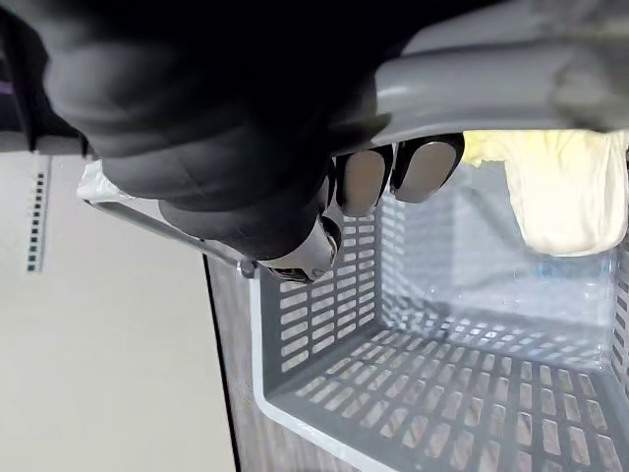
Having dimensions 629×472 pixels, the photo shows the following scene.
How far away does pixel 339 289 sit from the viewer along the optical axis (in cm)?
32.6

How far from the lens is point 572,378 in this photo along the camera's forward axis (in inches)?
9.88

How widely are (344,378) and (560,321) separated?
0.206 meters

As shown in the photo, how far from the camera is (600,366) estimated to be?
0.250m

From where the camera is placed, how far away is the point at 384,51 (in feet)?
0.185

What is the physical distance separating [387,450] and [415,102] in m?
0.240

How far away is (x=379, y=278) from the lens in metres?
0.368

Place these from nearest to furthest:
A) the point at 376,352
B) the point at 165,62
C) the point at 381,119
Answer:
1. the point at 165,62
2. the point at 381,119
3. the point at 376,352

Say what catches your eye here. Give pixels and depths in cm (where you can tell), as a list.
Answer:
- pale yellow vegetable (560, 188)
- handle bar (491, 83): 5.3 cm

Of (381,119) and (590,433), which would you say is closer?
(381,119)

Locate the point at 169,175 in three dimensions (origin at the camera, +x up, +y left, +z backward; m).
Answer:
(0.013, 0.024, -0.053)

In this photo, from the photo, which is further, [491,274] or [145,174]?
[491,274]

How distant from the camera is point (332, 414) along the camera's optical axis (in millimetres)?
255

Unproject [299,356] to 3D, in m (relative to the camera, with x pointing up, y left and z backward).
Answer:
(-0.109, 0.006, -0.294)

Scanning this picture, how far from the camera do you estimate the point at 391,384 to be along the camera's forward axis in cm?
27.5

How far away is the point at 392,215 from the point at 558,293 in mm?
175

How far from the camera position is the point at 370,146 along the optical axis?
7.3cm

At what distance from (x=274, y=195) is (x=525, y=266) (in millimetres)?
313
